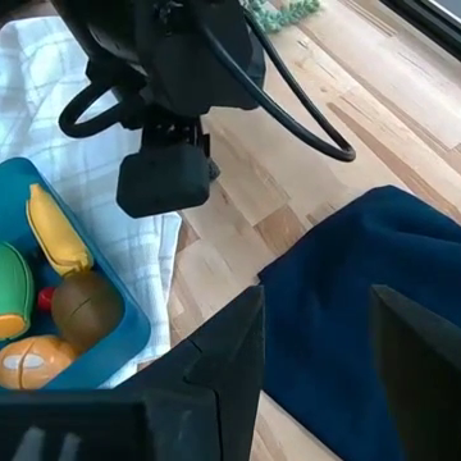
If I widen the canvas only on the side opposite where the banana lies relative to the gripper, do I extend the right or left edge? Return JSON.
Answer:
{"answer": "right"}
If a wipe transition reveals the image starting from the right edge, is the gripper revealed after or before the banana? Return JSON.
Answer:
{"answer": "before"}
